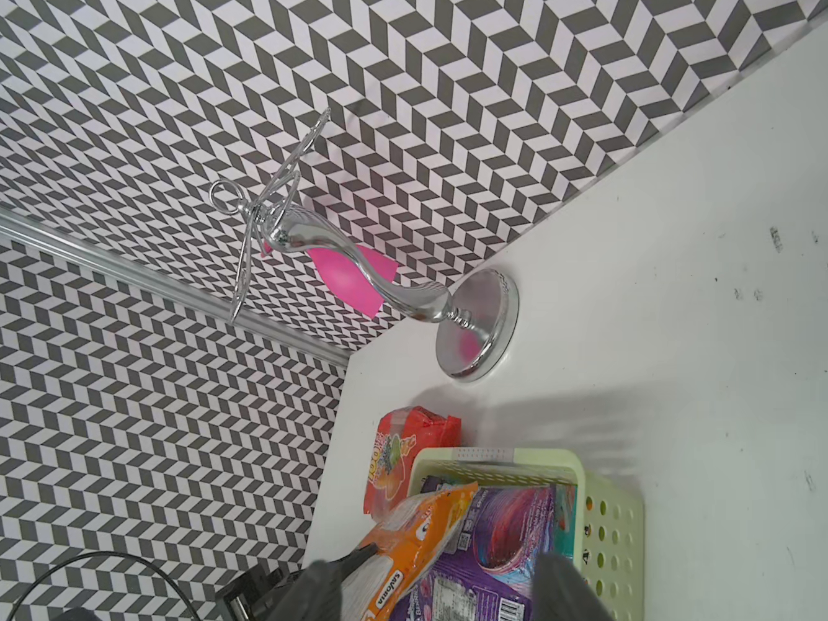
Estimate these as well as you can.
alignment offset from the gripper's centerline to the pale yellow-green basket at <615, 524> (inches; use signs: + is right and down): [+5.5, +5.7]
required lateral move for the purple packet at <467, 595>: right
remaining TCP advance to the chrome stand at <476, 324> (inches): 15.8
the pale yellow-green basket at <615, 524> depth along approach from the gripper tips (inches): 5.2
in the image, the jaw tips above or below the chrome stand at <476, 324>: below
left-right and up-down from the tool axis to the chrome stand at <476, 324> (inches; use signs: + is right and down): [+3.6, +5.5]
